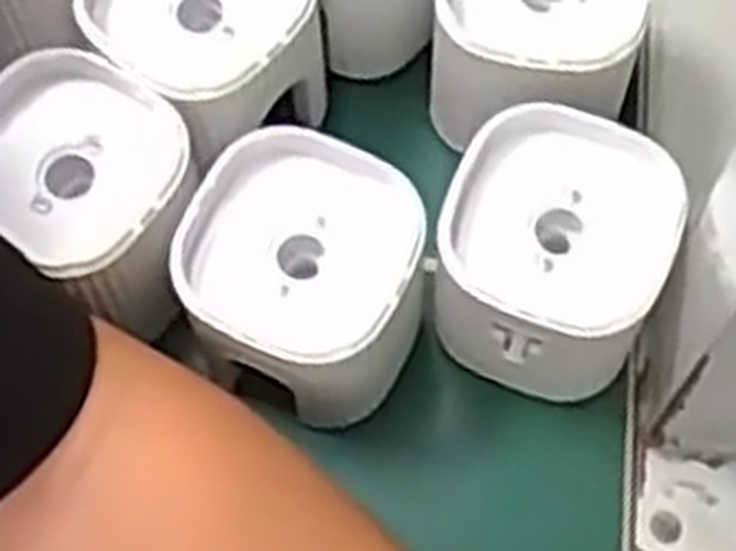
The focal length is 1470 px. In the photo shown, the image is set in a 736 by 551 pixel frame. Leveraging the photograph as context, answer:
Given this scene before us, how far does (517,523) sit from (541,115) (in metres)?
0.109

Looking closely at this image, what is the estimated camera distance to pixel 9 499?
0.315 m

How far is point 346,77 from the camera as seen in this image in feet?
1.405

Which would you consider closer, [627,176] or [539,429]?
[627,176]

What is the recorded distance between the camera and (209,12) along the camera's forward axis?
1.248ft

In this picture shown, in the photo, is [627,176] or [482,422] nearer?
[627,176]

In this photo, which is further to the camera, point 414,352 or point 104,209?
point 414,352

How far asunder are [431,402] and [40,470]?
0.394 feet

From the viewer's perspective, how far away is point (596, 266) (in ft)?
1.160

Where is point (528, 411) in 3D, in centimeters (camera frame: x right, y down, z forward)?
(4.3, 3.7, 39.6)

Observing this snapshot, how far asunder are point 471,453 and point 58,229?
0.124 meters

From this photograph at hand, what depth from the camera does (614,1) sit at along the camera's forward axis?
0.376 m

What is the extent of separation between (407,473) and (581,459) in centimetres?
4.6

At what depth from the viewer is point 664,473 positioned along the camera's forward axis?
386mm

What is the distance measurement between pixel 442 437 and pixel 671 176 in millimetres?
96

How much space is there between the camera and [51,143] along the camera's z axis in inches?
14.46

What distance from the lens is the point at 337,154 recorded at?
35.6 cm

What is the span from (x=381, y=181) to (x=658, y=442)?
0.105 metres

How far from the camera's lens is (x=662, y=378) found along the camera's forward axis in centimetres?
39.2

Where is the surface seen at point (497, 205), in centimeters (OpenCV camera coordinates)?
(3.2, -1.7, 35.6)

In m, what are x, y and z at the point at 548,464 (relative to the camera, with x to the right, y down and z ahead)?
(0.048, 0.050, 0.393)
